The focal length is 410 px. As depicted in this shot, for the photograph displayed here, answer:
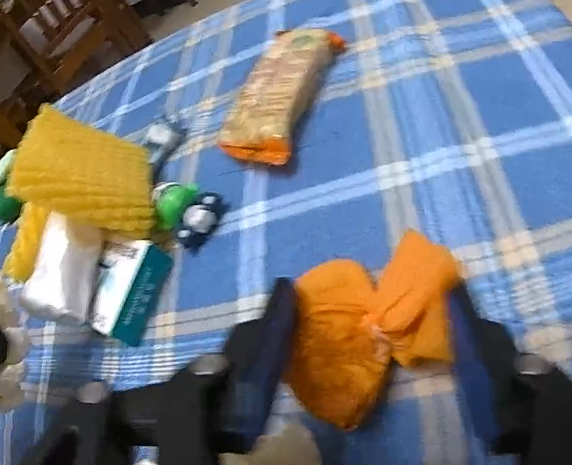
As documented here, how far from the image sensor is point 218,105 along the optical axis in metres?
0.257

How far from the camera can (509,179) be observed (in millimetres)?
139

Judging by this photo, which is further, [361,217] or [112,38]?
[112,38]

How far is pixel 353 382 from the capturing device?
11.1 cm

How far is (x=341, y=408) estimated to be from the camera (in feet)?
0.361

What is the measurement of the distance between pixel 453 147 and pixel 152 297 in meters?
0.156

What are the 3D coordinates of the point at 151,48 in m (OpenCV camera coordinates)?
(-0.152, -0.188, 0.384)

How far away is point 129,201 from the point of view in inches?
7.38

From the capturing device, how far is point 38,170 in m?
0.159

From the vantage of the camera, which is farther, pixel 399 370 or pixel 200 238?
pixel 200 238

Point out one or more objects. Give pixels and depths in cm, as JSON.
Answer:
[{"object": "orange wad", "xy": [360, 342], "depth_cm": 11.2}]

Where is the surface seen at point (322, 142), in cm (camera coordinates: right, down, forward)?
(1.7, -4.4, 19.5)

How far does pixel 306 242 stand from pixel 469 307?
8.4 cm

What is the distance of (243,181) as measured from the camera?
0.206 m

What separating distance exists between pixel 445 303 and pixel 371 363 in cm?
2.8

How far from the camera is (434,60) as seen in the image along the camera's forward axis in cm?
19.1

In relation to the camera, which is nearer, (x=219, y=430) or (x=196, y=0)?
(x=219, y=430)

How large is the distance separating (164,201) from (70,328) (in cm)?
10.5
